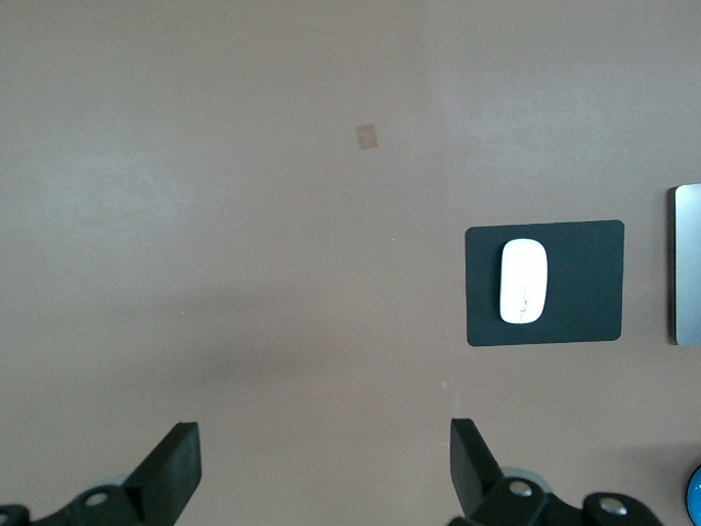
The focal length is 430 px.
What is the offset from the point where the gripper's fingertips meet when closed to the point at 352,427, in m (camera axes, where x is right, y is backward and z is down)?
(0.008, -0.440, 0.166)

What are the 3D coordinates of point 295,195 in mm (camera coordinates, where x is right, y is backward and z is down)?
(-77, -559, -95)

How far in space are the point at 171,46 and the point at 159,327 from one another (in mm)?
372

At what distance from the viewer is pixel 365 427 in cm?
60.4

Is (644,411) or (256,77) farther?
(644,411)

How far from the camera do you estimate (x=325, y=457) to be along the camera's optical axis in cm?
61.3

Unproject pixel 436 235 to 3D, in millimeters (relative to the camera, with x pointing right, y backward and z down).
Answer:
(109, -560, -43)

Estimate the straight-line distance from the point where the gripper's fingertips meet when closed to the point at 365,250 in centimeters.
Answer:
41.2

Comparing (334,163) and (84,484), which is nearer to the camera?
(334,163)

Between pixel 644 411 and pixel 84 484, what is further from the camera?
pixel 84 484

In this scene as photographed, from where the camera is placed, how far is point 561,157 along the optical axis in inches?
21.23

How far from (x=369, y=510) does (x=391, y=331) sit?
0.903 ft

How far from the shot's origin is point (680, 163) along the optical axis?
21.03 inches

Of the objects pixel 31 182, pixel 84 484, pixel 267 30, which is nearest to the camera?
pixel 267 30

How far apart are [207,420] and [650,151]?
69.8 centimetres

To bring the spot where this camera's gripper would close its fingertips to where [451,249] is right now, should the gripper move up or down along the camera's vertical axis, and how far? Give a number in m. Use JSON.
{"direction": "up", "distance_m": 0.087}

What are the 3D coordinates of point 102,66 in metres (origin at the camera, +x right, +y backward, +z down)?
(-0.325, -0.544, -0.261)

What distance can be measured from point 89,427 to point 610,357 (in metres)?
0.75

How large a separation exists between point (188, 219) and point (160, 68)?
7.70 inches

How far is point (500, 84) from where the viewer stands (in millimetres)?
529

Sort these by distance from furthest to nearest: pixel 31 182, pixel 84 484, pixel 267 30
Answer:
pixel 84 484 > pixel 31 182 > pixel 267 30

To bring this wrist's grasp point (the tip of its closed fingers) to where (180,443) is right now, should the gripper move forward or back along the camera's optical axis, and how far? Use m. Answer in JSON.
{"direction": "back", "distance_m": 0.030}

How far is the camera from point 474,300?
571 millimetres

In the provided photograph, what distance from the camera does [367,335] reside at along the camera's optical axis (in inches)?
22.98

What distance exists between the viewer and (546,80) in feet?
1.73

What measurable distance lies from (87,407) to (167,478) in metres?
0.61

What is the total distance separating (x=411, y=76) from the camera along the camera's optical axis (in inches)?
20.92
